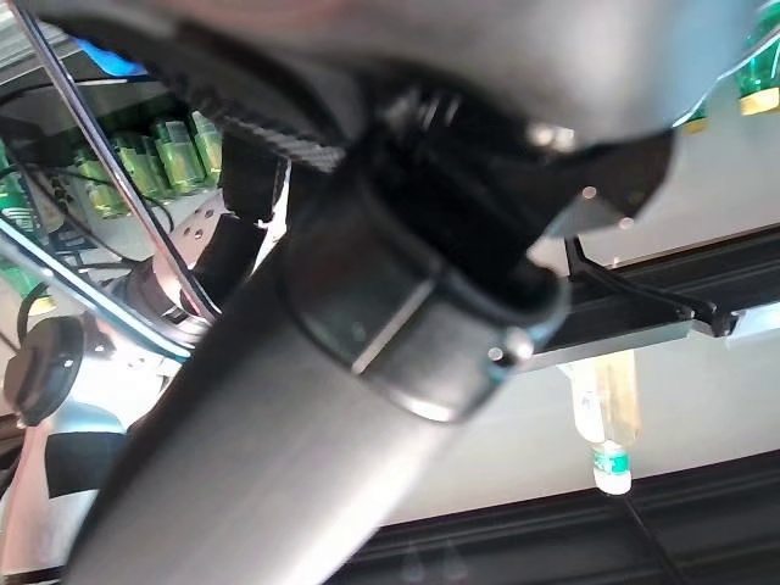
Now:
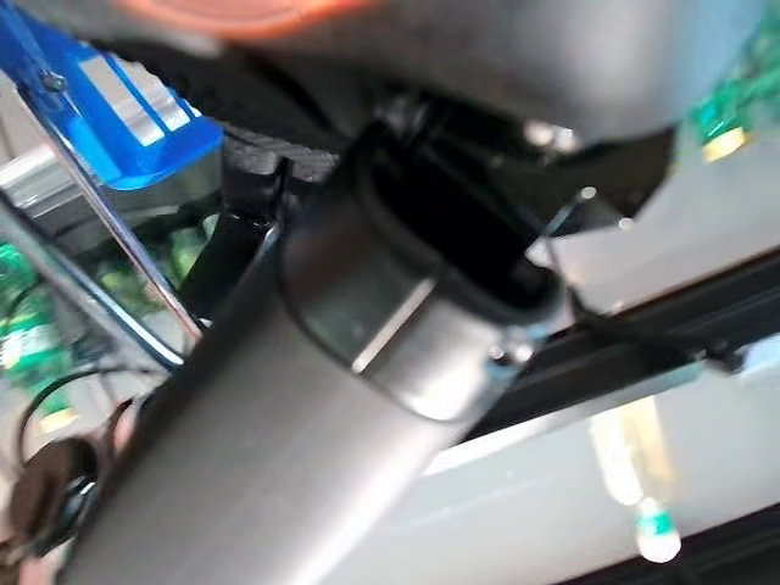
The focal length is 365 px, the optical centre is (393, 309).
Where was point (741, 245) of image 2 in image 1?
[750, 214]
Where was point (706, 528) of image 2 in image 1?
[657, 473]
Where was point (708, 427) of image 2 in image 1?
[676, 386]
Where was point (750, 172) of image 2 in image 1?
[776, 138]
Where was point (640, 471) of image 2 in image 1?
[608, 416]
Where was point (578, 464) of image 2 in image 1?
[548, 407]
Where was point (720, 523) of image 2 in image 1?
[668, 472]
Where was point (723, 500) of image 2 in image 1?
[675, 452]
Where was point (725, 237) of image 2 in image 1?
[736, 203]
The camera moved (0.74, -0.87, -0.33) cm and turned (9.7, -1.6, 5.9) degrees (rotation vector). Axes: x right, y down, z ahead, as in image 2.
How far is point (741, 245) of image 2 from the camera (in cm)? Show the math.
In image 1: (750, 214)
Lens distortion: small
Corrected for the turn = (750, 214) rotated by (-9.7, 1.6, -5.9) degrees = (748, 240)
Shift in x = 748 - 741 = 7 px, too small to triangulate
Estimated depth ≈ 52.5 cm
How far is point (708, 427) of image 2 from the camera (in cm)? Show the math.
In image 1: (676, 386)
Lens distortion: small
Corrected for the turn = (676, 386) rotated by (-9.7, 1.6, -5.9) degrees = (716, 423)
Shift in x = 716 - 708 = 8 px, too small to triangulate
Estimated depth ≈ 59.0 cm
